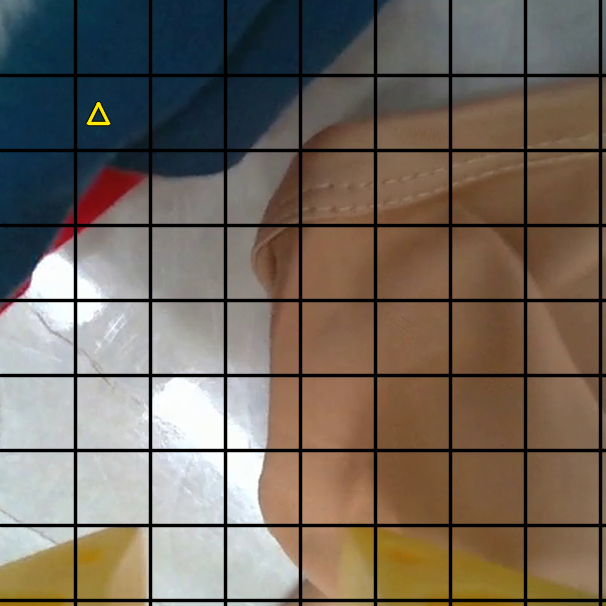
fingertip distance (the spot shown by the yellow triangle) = 0.069 m.
